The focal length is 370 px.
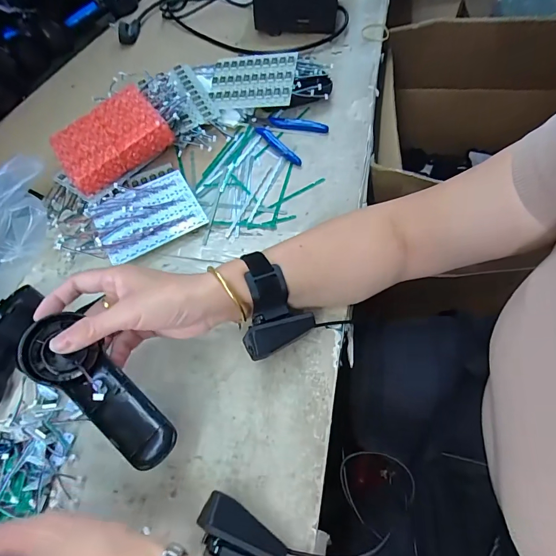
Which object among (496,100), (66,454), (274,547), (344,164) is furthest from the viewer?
(496,100)

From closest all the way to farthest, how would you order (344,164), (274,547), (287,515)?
(274,547), (287,515), (344,164)

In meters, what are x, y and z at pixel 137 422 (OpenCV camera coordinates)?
(-0.119, 0.122, 0.315)

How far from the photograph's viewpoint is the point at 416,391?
18.00 inches

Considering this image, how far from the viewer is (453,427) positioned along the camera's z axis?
0.41m

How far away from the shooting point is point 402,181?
51.1 centimetres

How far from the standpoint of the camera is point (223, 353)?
393 mm

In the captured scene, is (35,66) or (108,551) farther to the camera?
(35,66)

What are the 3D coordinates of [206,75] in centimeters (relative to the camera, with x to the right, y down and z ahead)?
(-11.4, -32.3, 59.1)

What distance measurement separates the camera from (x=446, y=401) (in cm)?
44.7

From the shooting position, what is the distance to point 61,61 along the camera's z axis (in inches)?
28.24

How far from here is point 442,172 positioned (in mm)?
975

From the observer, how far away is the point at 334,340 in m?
0.39

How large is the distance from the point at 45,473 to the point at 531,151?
1.631 ft

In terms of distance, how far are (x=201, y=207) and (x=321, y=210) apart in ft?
0.51

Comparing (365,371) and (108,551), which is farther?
(365,371)

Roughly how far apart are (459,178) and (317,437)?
0.27 meters

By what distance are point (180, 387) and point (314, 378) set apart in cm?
13.7

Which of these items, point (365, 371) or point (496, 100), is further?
point (496, 100)

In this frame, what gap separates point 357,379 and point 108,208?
38.9cm

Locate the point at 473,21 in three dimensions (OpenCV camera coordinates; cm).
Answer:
(33.9, -44.5, 64.4)

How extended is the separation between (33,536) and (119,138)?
0.43m

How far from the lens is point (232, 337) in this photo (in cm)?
39.5
